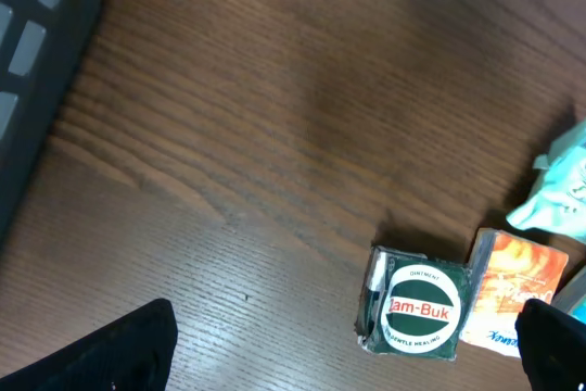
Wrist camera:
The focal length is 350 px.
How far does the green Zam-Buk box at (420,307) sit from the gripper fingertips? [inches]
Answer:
5.2 inches
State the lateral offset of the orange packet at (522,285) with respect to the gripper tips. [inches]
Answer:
4.5 inches right
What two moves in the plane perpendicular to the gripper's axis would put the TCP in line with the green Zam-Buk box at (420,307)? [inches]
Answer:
1.9 inches right; 3.3 inches down
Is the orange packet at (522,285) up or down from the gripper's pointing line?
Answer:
down
